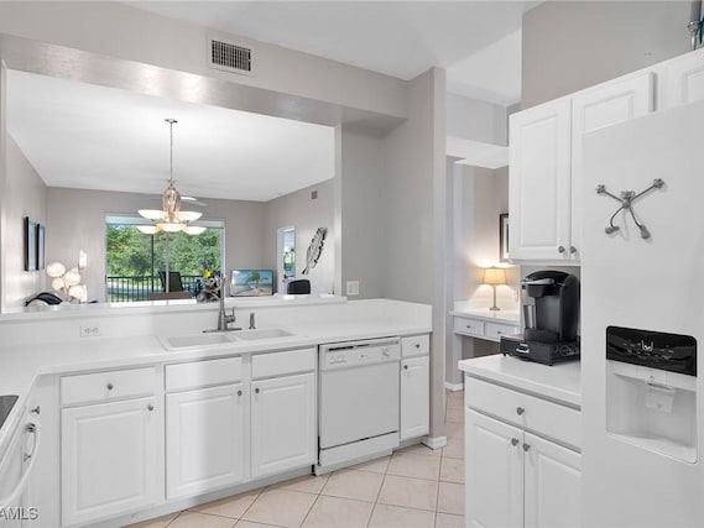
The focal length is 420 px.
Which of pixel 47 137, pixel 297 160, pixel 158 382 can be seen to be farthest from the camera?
pixel 297 160

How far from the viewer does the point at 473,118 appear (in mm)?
3727

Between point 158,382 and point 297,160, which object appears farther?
point 297,160

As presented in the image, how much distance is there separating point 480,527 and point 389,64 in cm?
286

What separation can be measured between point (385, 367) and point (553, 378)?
1297 millimetres

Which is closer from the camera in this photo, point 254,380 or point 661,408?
point 661,408

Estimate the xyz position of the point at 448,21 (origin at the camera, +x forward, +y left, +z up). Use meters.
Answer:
(2.51, -0.58, 1.45)

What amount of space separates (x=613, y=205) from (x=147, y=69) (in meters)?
2.42

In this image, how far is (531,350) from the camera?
6.20 feet

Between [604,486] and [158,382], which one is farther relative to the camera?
[158,382]

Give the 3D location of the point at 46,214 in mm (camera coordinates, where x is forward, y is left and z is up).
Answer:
(7139, 5260, 852)

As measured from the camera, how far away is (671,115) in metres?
1.17

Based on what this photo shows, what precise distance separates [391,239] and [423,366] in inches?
42.1

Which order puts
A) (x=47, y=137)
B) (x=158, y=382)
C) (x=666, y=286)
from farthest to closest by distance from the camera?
(x=47, y=137), (x=158, y=382), (x=666, y=286)

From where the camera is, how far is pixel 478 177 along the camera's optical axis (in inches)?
172

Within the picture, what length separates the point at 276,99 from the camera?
9.27 ft

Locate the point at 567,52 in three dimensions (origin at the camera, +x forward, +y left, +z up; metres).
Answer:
(2.20, -1.12, 1.11)

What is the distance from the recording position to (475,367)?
6.05ft

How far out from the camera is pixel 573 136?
1757mm

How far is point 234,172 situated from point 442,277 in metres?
4.41

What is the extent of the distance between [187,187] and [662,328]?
769cm

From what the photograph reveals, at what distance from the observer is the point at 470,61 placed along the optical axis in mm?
3029

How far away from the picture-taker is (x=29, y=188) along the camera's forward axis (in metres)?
5.40
